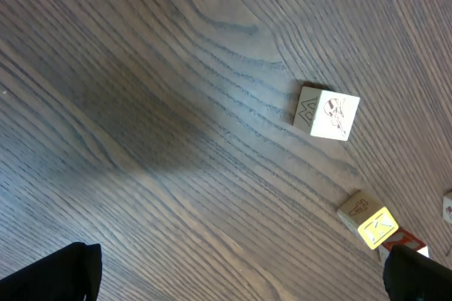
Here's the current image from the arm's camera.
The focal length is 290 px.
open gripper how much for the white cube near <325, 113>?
Around 38 mm
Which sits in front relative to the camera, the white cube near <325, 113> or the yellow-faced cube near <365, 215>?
The white cube
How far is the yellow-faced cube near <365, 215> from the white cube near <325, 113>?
Around 97 mm
